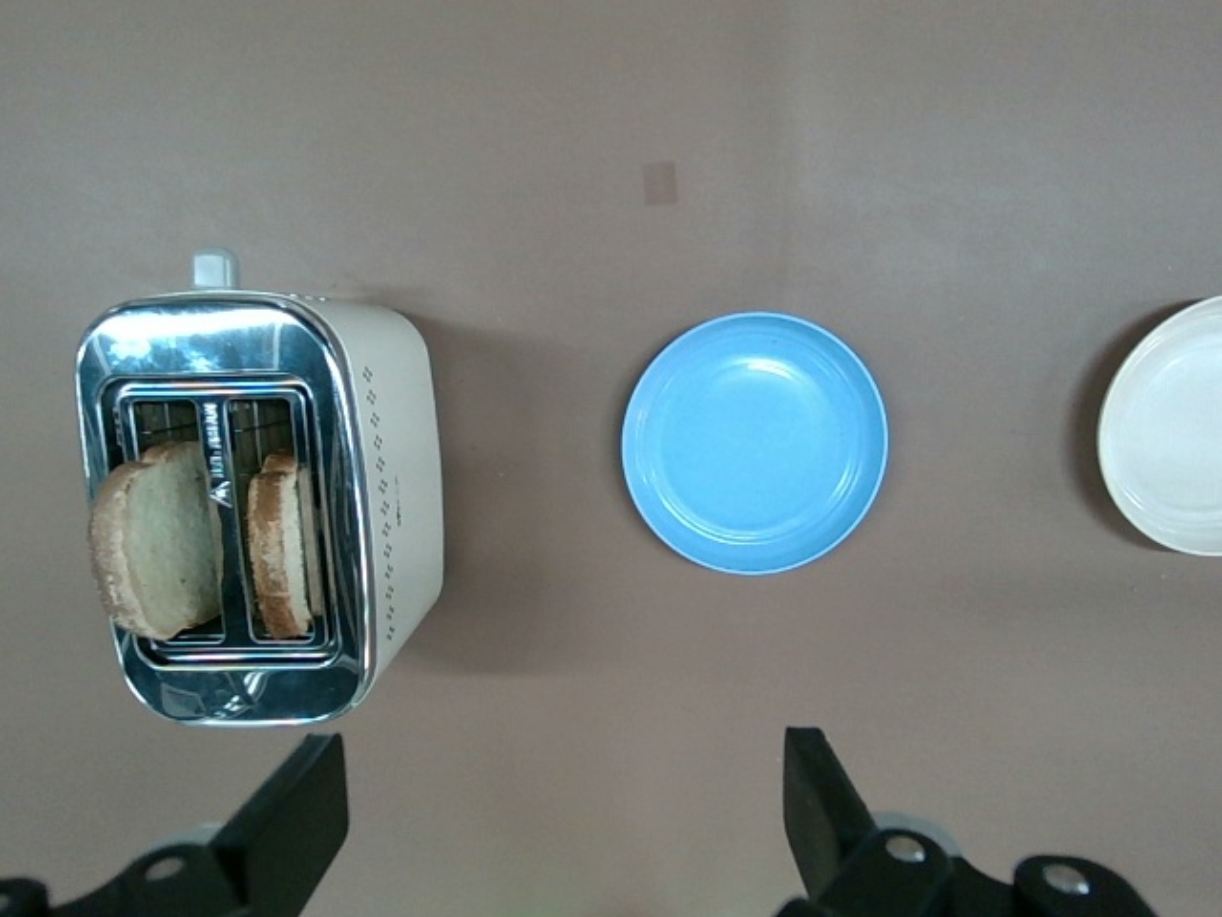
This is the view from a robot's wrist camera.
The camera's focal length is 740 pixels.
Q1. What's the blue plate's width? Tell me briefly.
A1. Close to 20.0 cm.

